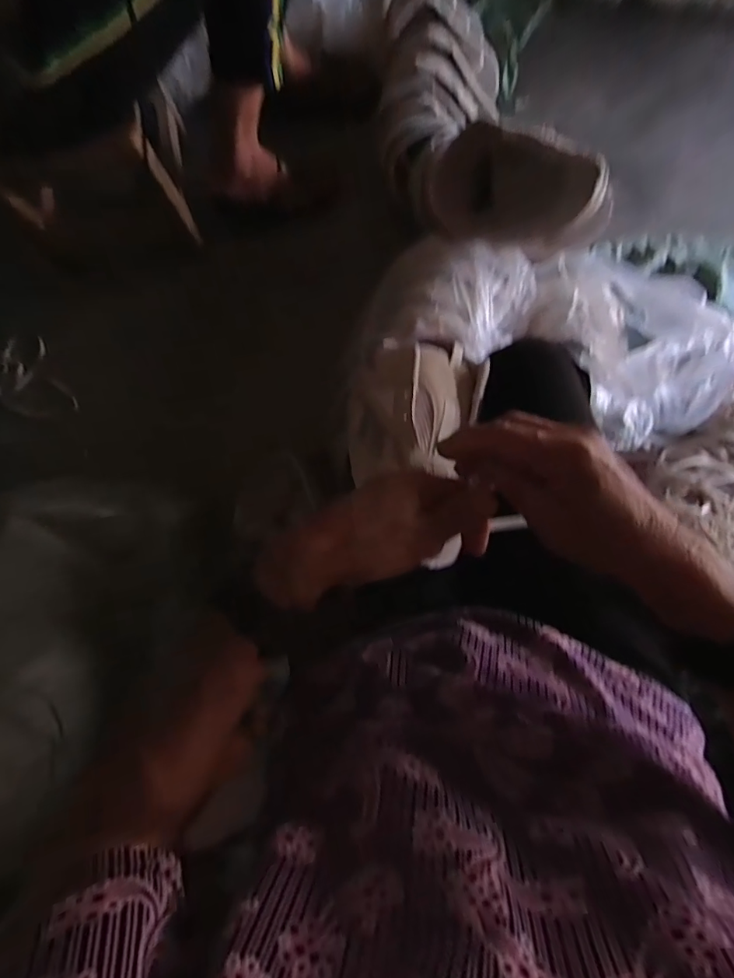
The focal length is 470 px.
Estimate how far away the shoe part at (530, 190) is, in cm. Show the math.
Endpoints: (425, 190), (612, 190)
Actual size ≈ 22.5 cm
Size in the image = 612 − 425 = 187 px
Depth = focal length × actual size / size in the image = 470 × 22.5 / 187 = 56.6 cm
